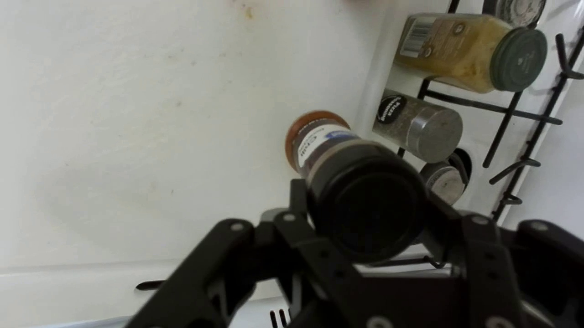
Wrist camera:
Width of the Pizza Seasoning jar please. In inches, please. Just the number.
1.7

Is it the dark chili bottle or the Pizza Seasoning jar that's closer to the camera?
dark chili bottle

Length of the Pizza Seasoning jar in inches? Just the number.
2.7

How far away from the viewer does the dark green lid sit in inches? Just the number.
9.0

